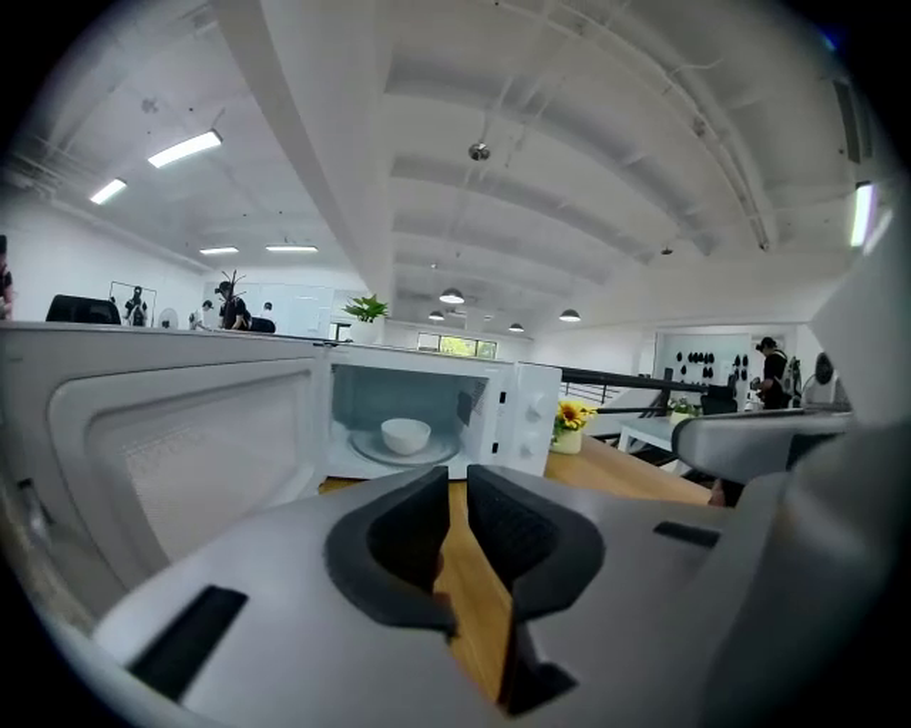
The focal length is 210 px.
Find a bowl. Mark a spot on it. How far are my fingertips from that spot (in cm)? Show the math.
Where the fingertips would meet: at (471, 463), depth ≈ 11.0 cm
Bowl: at (406, 434), depth ≈ 40.4 cm
Forward = object depth - fingertip depth = 40.4 - 11.0 = 29.4 cm
Right of the fingertips ≈ -10.6 cm
Down from the fingertips ≈ 8.4 cm
Distance = √(forward² + right² + down²) = √(29.4² + (-10.6)² + 8.4²) = 32.4 cm
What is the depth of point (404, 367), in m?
0.352
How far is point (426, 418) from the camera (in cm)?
59.7
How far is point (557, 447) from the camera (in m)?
0.584
